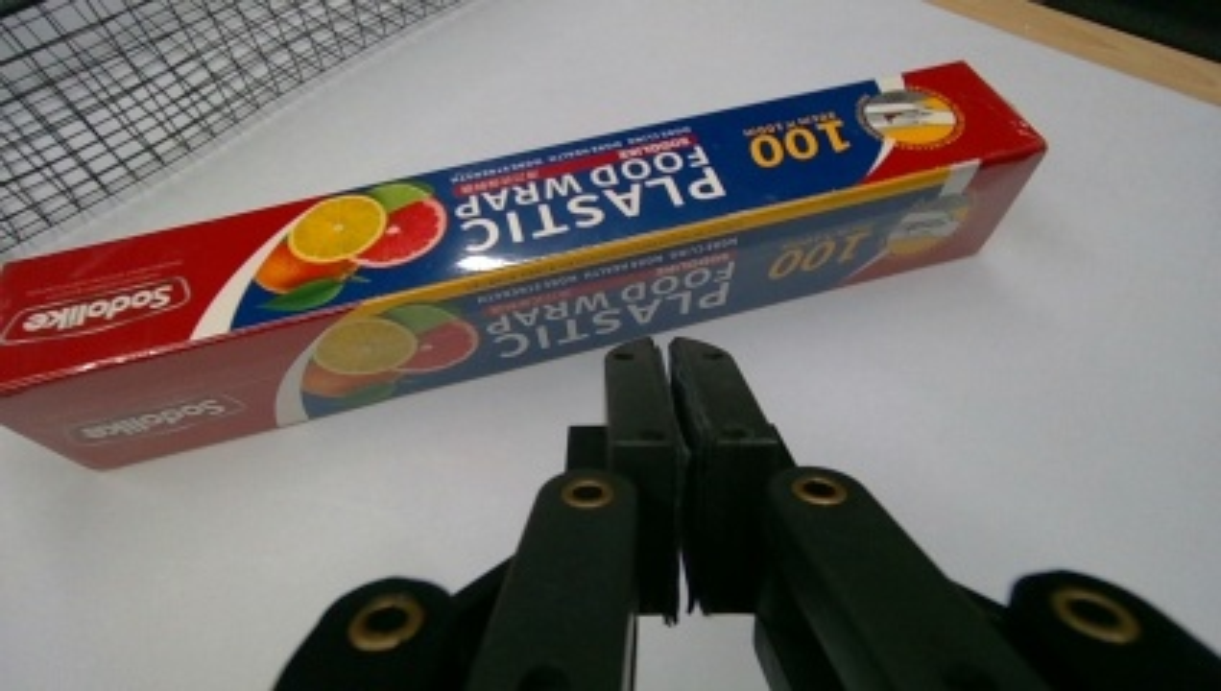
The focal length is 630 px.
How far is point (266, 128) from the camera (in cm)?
30.9
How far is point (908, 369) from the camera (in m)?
0.226
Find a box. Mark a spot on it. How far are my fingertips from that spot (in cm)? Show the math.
Where the fingertips would meet: pixel (659, 381), depth ≈ 11.2 cm
Box: pixel (197, 335), depth ≈ 17.8 cm
Ahead = object depth - fingertip depth = 17.8 - 11.2 = 6.6 cm
Right of the fingertips ≈ -12.7 cm
Down from the fingertips ≈ -0.9 cm
Distance = √(ahead² + right² + down²) = √(6.6² + (-12.7)² + (-0.9)²) = 14.3 cm
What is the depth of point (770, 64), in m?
0.325
